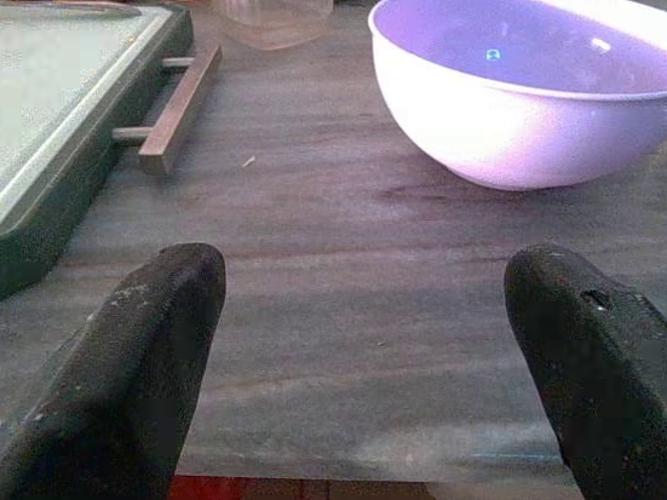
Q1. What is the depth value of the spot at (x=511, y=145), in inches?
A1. About 6.7 inches from the camera.

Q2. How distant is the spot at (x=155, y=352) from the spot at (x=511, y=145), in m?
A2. My estimate is 0.143 metres.

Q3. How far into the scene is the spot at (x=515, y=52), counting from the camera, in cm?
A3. About 25.1 centimetres from the camera.

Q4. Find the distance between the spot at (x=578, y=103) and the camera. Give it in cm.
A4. Estimated at 14.9 centimetres.

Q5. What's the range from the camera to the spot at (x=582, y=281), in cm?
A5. Roughly 7.8 centimetres.

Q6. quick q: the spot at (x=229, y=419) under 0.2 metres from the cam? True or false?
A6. True

